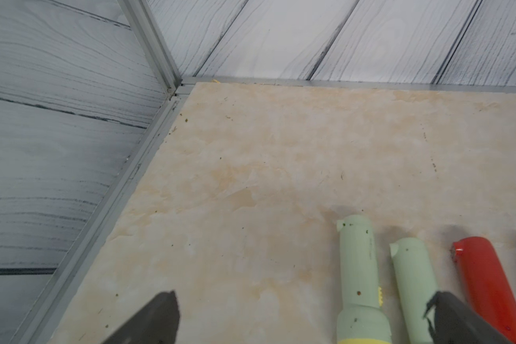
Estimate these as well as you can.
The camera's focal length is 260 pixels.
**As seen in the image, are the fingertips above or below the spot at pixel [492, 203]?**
In the image, the fingertips are below the spot at pixel [492, 203].

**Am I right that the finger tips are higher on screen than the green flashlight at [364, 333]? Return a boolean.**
True.

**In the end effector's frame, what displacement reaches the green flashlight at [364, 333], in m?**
In the gripper frame, the offset from the fingertips to the green flashlight at [364, 333] is 0.054 m right, 0.127 m down and 0.063 m forward.

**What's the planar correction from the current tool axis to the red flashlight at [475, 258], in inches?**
To line the gripper up with the red flashlight at [475, 258] in its own frame, it should move 6.8 in right and 4.5 in down.

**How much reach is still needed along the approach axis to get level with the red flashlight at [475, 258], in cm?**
12.1 cm from the fingertips.

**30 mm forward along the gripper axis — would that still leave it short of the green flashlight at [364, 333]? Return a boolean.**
True

